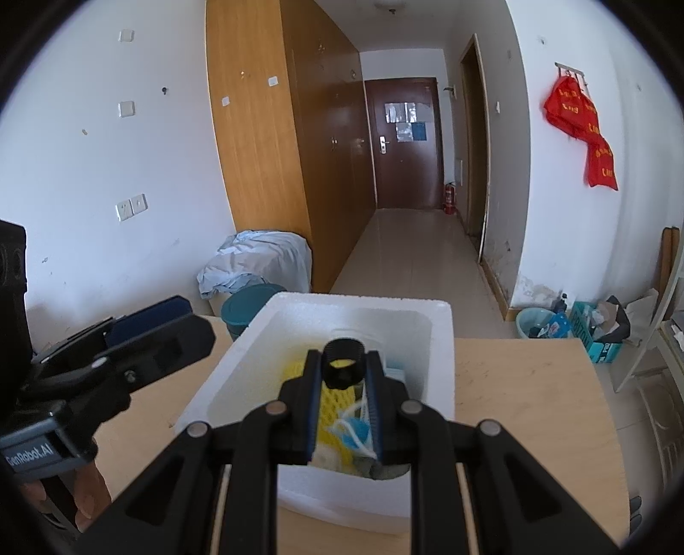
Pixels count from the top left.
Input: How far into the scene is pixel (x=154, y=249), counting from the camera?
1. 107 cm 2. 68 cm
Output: 1. 107 cm
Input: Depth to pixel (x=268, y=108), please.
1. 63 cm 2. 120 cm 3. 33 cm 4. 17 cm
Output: 2. 120 cm
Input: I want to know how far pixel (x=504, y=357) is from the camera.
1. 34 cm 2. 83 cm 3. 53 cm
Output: 1. 34 cm
